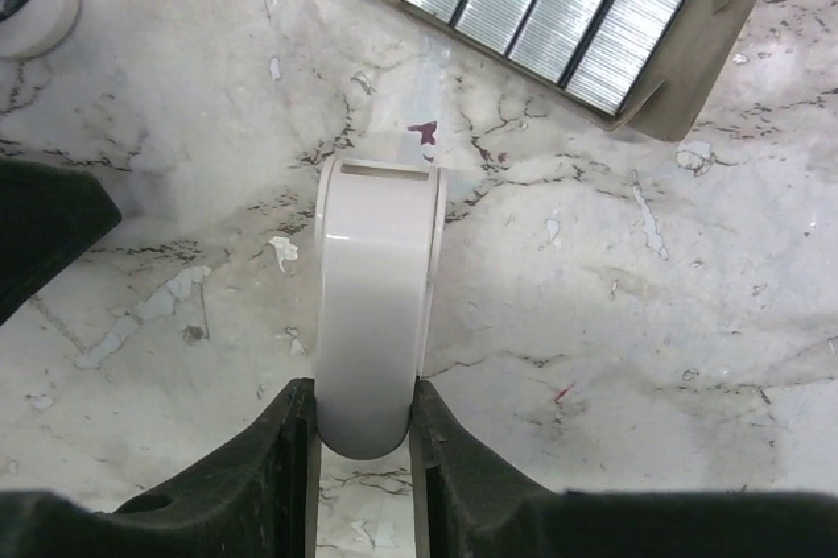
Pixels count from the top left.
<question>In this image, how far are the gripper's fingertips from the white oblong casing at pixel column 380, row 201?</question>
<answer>0.055 meters</answer>
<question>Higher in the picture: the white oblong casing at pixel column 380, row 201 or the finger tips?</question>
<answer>the white oblong casing at pixel column 380, row 201</answer>
